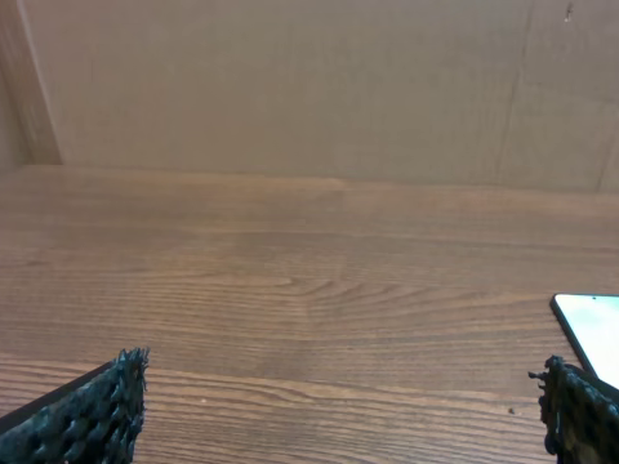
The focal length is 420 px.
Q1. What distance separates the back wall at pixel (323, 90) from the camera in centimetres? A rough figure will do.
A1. Around 55cm.

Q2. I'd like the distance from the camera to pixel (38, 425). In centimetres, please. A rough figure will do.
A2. Around 7cm.

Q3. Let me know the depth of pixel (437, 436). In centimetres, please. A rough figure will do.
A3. Around 26cm.

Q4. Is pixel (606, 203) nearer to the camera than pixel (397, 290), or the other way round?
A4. Pixel (397, 290).

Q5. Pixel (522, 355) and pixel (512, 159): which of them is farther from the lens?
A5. Pixel (512, 159).

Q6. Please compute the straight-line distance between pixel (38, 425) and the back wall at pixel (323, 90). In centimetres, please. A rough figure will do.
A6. Around 54cm.

